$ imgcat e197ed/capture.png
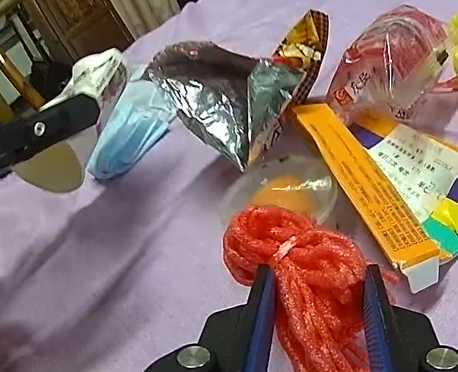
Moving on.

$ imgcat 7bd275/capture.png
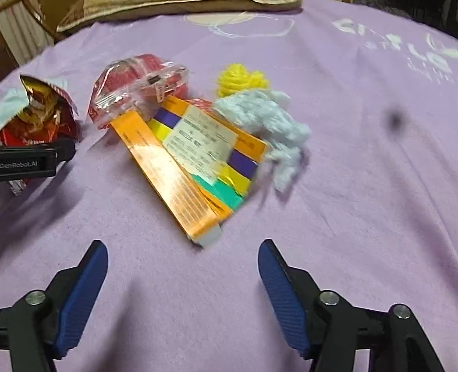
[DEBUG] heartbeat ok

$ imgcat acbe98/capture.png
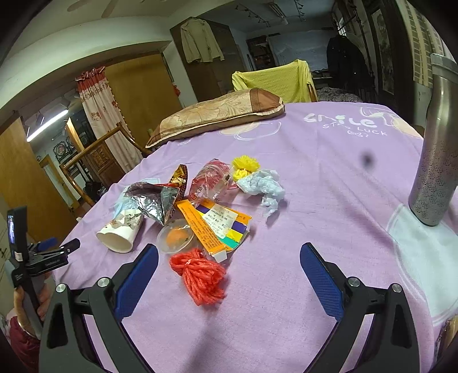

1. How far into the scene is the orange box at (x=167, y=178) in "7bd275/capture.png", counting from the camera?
It's roughly 16.2 centimeters from the lens.
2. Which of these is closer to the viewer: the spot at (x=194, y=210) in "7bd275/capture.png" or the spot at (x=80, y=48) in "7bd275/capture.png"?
Closer: the spot at (x=194, y=210) in "7bd275/capture.png"
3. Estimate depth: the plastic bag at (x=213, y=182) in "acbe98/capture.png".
The depth is 25.0 centimeters.
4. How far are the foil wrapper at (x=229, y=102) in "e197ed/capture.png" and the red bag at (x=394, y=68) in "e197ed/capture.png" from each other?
Somewhere around 8.7 centimeters.
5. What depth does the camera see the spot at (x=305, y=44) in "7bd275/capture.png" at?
It's 33.6 centimeters away.
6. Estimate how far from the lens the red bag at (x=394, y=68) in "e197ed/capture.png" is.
Its depth is about 19.3 centimeters.
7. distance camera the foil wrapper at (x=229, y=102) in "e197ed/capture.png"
It's about 22.0 centimeters away.
